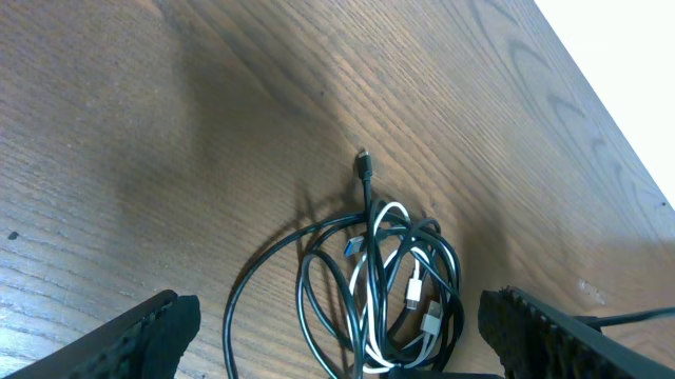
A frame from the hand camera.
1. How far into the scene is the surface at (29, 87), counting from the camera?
160mm, roughly.
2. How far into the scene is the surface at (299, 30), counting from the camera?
245mm, roughly.
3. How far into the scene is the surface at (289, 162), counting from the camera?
233mm, roughly.
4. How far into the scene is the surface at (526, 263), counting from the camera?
389mm, roughly.
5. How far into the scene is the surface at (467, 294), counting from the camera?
327mm, roughly.
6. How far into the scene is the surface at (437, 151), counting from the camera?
318mm, roughly.
